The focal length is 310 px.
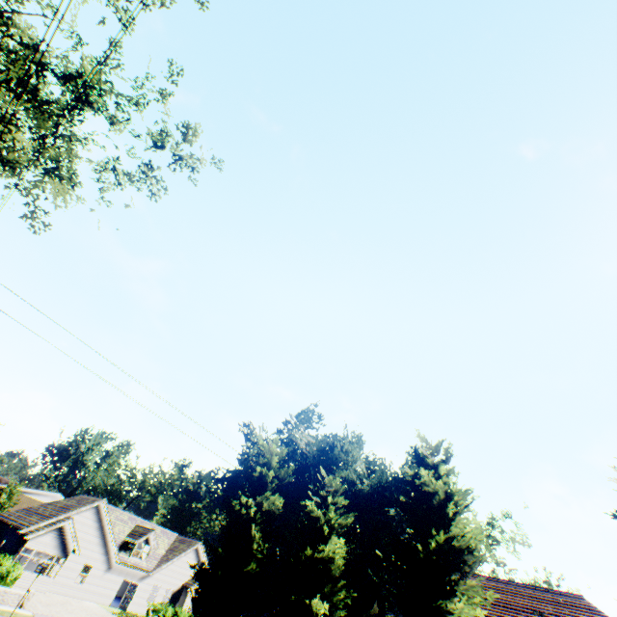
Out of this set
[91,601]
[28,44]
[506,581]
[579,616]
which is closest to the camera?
[28,44]

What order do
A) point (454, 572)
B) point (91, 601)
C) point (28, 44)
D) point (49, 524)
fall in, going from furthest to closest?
point (91, 601) → point (49, 524) → point (28, 44) → point (454, 572)

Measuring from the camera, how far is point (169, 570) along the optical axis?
37562 millimetres

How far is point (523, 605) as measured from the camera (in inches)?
496

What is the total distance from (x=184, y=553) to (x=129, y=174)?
45.6m

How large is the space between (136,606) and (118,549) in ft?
23.0

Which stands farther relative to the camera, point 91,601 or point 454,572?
point 91,601

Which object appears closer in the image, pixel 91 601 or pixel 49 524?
pixel 49 524

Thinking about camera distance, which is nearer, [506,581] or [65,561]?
[506,581]

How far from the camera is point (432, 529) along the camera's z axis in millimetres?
9703

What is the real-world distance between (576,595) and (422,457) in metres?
8.96

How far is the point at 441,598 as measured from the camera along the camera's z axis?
9.27 meters

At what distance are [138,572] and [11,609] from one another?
18.9 meters

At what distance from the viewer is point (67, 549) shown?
29797mm

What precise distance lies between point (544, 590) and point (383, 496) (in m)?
7.21

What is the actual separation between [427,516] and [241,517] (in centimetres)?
820

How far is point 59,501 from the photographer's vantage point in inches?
1383

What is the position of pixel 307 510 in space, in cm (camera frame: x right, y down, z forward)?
(-6, 815, 1245)

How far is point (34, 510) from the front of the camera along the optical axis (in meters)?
33.3

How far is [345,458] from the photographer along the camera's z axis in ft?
59.7

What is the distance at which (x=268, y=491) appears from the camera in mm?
14312

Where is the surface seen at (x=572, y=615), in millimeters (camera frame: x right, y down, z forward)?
(10109, 11773, 11828)

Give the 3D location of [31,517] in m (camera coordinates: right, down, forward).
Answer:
(-27.99, 21.08, 31.16)
